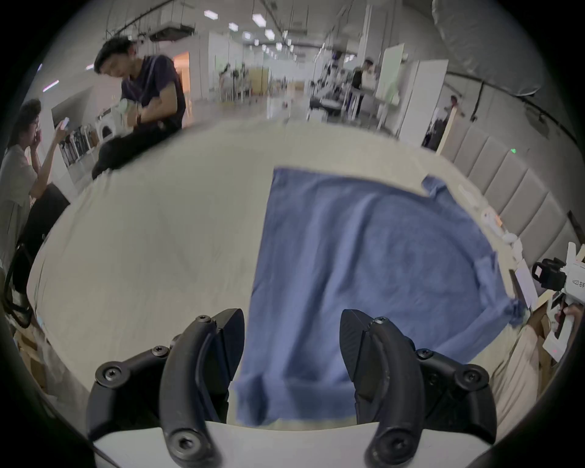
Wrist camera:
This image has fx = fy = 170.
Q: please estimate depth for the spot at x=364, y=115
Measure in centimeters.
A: Maybe 387.3 cm.
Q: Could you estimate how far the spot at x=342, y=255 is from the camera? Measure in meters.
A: It's about 0.252 m away.
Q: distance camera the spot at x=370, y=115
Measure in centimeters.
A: Close to 373.2 cm.
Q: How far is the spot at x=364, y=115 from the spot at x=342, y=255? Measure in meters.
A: Looks like 5.342 m.
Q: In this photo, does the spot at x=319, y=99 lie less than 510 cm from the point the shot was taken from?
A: yes
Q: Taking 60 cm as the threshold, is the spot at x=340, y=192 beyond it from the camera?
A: no
